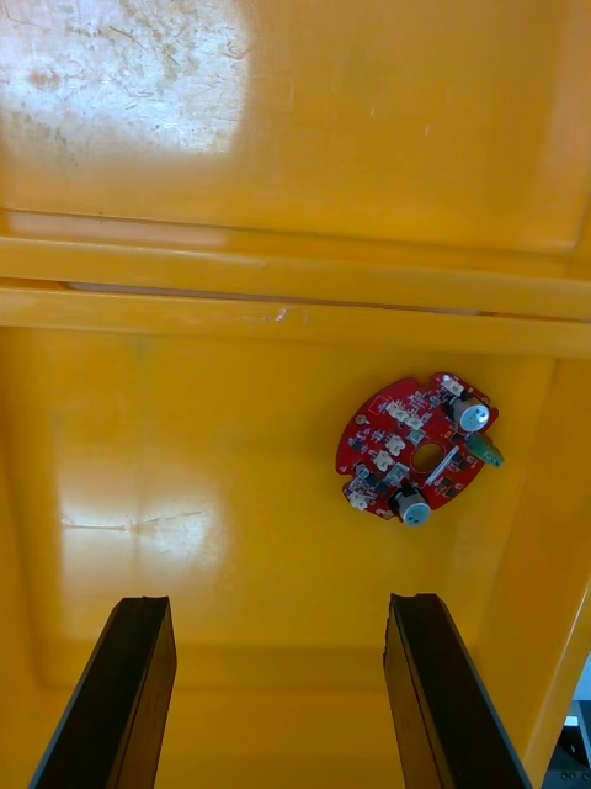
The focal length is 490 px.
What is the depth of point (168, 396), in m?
0.26
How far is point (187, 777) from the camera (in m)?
0.29
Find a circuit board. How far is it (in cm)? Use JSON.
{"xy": [384, 448], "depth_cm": 26.0}
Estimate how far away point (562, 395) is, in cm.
26.1
